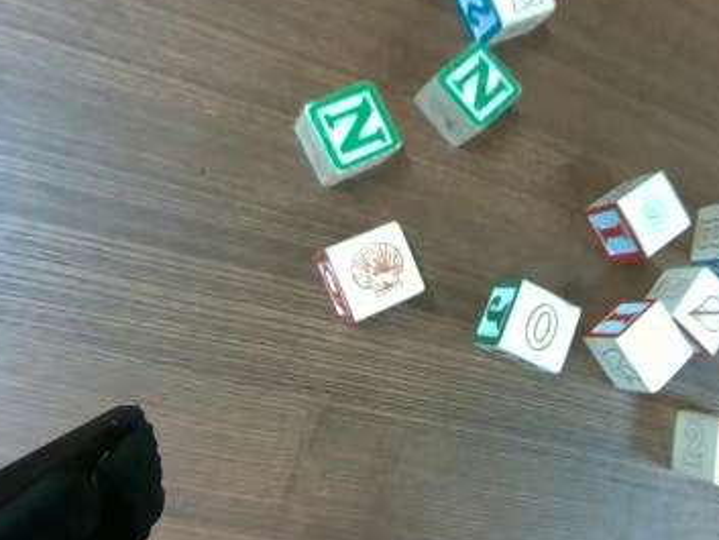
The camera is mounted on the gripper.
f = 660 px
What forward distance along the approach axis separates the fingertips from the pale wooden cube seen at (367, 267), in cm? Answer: Approximately 14.3 centimetres
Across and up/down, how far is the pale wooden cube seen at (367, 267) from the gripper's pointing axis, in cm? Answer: Left 3.3 centimetres, down 5.7 centimetres
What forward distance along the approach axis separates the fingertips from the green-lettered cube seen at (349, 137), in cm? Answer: Approximately 16.9 centimetres
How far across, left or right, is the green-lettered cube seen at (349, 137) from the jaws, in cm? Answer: Left 4.1 centimetres
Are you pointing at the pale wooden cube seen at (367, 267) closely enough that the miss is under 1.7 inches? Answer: Nope
